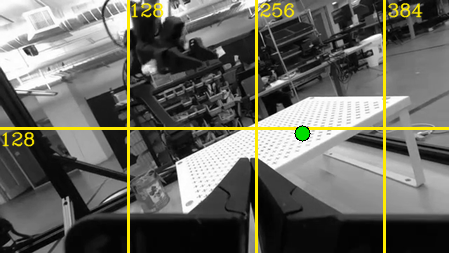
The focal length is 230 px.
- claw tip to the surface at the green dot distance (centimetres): 23.5
